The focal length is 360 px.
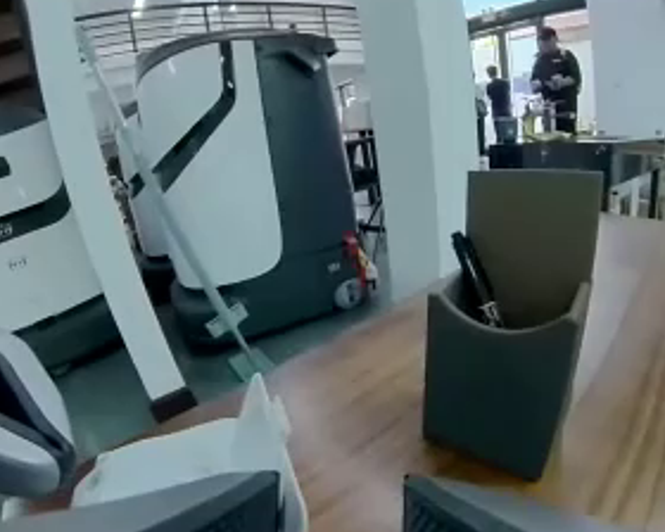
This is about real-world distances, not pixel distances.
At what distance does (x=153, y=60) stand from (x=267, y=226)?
2.146 feet

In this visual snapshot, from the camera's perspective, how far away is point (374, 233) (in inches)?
86.46

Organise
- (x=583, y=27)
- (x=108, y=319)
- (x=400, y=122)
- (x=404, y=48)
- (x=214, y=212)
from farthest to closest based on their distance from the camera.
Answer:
(x=583, y=27)
(x=108, y=319)
(x=214, y=212)
(x=400, y=122)
(x=404, y=48)

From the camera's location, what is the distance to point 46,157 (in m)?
1.115

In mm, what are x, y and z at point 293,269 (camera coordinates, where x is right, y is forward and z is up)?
(-138, 1254, -12)

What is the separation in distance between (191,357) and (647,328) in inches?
50.22

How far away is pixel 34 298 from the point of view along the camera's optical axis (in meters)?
1.124

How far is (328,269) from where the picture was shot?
4.322ft

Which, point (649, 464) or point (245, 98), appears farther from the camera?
point (245, 98)

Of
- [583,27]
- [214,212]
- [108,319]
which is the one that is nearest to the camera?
[214,212]

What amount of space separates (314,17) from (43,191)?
7.245 metres

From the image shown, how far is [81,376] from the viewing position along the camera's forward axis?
1.164 m

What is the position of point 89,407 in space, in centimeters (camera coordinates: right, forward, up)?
(-80.4, 98.6, -44.9)

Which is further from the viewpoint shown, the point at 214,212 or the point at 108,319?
the point at 108,319

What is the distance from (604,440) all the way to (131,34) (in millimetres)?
6735

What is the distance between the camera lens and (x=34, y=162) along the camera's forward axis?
3.560 feet

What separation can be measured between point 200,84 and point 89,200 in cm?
54.3

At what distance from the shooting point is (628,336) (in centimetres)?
27.0

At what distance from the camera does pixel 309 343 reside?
3.989ft

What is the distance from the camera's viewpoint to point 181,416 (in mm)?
277

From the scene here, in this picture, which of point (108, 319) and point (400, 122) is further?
point (108, 319)

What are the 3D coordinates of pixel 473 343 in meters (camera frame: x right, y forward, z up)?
(0.077, 0.182, -0.041)

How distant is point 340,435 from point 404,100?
93.9 centimetres
